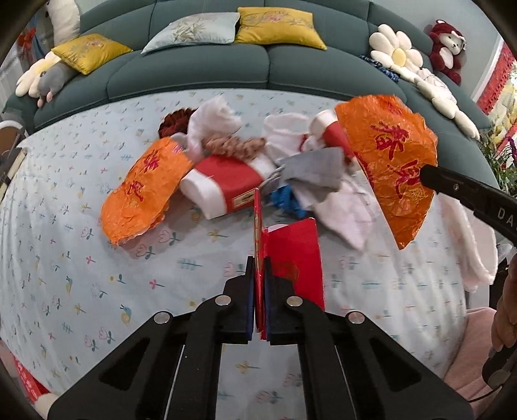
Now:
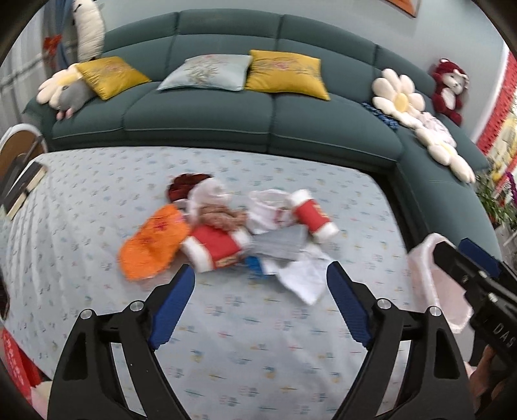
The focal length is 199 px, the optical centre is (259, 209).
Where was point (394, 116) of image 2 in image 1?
[393, 69]
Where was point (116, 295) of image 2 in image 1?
[101, 270]
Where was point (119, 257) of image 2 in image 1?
[101, 218]
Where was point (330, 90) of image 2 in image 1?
[326, 42]
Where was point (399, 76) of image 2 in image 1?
[396, 32]
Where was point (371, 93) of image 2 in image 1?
[368, 47]
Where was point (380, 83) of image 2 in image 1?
[376, 37]
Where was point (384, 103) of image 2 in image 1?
[382, 57]
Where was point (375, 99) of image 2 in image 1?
[372, 52]
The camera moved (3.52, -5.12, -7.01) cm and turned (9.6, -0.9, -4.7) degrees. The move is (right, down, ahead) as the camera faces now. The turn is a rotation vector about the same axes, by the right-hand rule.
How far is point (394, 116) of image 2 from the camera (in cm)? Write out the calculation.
Match in image 1: (393, 69)
Lens distortion: too large to triangulate
Estimated depth ≈ 100.8 cm
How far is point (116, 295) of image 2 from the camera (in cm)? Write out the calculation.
Match in image 1: (101, 270)
Lens distortion: too large to triangulate
Estimated depth ≈ 22.4 cm
